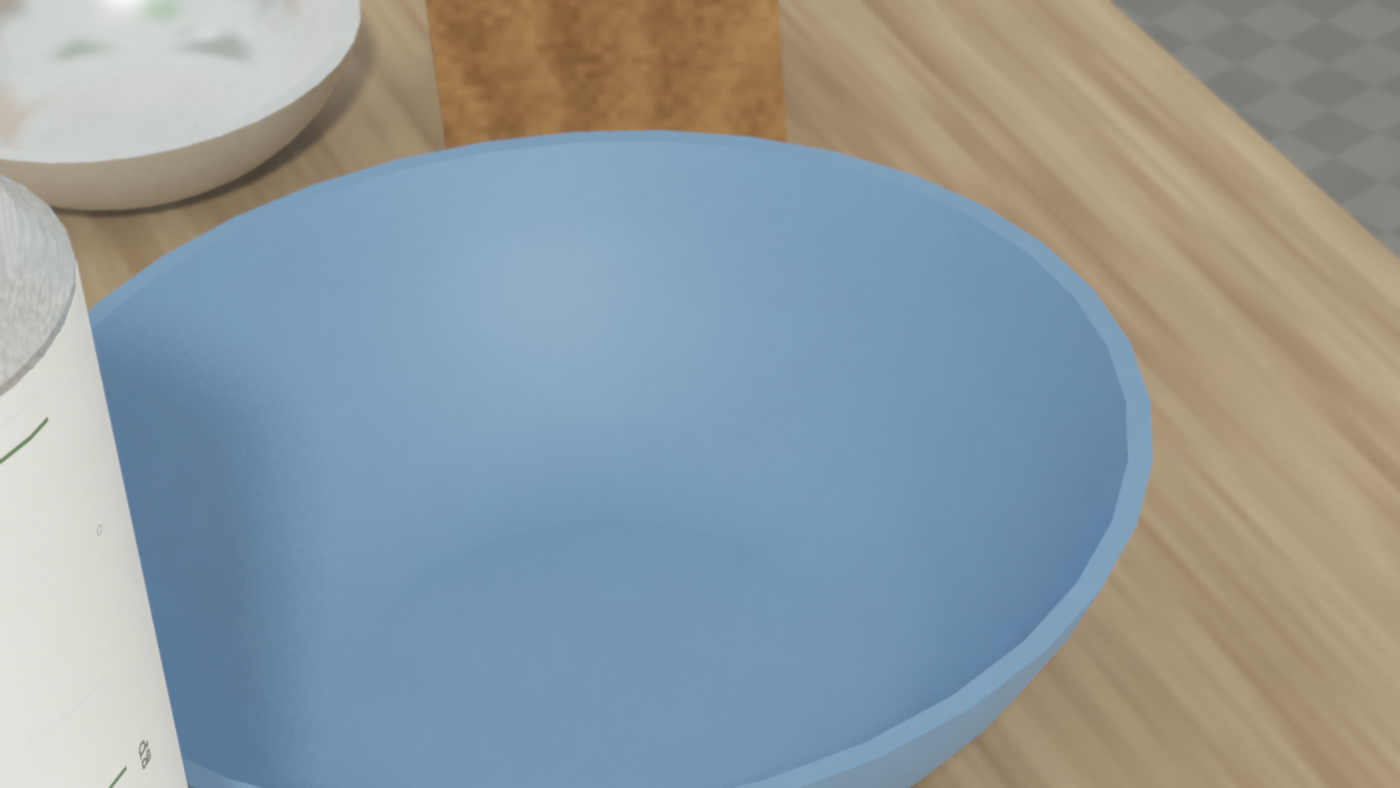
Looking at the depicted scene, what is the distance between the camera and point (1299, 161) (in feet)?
5.650

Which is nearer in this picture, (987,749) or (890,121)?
(987,749)

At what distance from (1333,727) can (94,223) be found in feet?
0.742

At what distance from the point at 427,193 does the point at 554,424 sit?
0.037 meters

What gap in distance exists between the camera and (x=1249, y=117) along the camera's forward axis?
1.760m

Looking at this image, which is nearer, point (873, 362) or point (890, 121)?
point (873, 362)

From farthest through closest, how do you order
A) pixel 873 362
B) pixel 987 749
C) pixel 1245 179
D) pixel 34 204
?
pixel 1245 179 → pixel 873 362 → pixel 987 749 → pixel 34 204

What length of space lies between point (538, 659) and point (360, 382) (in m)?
0.053

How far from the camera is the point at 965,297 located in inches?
17.95

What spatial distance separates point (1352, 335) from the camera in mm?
498

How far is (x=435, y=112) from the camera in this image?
570mm

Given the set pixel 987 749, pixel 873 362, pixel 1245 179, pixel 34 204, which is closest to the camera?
pixel 34 204

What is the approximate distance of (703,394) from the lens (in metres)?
0.475

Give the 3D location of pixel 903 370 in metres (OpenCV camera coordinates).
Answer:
(0.028, -0.003, 0.462)

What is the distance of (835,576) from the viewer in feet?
1.486

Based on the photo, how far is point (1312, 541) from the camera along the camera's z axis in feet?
1.506

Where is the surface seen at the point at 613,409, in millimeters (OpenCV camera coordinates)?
(-12, 2, 477)

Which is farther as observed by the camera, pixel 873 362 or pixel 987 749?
pixel 873 362

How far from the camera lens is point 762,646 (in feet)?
1.453

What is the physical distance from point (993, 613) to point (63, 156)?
0.179 m

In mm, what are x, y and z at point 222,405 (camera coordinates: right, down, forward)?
(-65, 2, 461)

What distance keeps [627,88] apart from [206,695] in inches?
5.67

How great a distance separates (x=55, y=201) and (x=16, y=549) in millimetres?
256
